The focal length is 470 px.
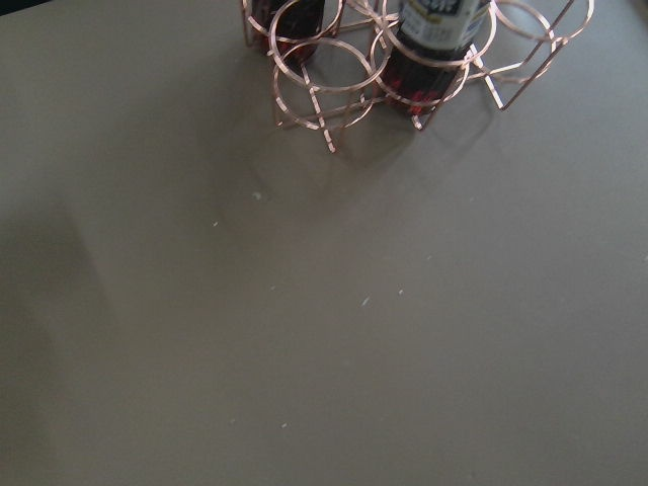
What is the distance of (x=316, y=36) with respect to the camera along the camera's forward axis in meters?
0.475

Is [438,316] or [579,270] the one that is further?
[579,270]

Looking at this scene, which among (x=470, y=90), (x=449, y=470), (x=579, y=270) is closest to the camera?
(x=449, y=470)

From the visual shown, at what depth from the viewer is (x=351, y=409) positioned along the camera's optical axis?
392 mm

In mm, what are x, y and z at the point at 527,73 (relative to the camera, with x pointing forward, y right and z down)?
(509, 219, -187)

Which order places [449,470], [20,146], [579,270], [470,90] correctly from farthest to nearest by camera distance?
1. [470,90]
2. [579,270]
3. [20,146]
4. [449,470]

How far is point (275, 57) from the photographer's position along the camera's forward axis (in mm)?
419

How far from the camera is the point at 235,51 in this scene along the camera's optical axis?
471 mm

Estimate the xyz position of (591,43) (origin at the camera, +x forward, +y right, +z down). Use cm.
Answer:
(53.2, 30.3, -23.0)

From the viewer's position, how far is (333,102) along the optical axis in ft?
1.532

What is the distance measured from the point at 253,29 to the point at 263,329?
0.298m

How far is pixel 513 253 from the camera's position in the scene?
0.449 metres

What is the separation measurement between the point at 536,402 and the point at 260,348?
245mm

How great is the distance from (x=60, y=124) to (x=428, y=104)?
0.338 metres

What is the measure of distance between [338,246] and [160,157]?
0.599 feet

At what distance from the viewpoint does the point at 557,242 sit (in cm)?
45.8

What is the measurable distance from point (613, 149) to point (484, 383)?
0.290 meters

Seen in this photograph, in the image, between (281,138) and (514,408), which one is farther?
(281,138)

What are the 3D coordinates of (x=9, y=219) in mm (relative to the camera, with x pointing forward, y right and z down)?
(400, -268, -23)

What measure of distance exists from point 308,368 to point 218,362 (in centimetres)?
7.5

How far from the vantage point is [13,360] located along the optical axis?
0.370 m

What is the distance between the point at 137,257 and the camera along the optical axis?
0.404 m

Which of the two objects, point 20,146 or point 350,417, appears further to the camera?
point 20,146
